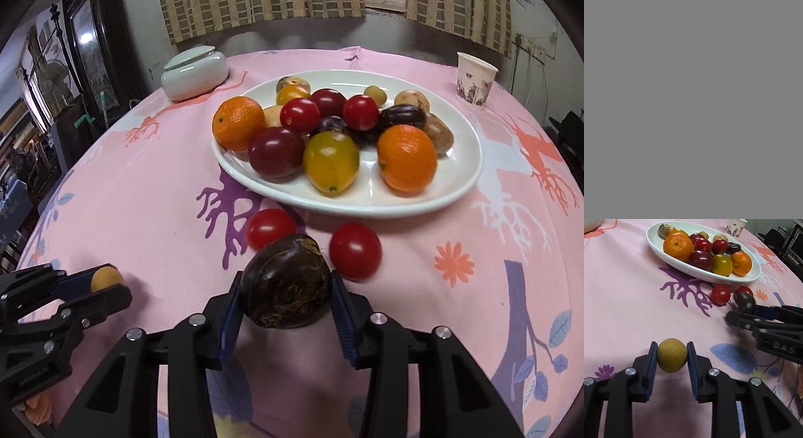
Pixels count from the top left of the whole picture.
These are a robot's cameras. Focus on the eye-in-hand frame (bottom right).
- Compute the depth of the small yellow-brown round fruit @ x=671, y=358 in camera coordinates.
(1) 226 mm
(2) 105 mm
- 2
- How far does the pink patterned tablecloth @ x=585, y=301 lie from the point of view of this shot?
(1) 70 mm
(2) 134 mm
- 2
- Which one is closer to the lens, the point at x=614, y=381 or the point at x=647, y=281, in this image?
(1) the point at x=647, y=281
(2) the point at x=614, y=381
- 2
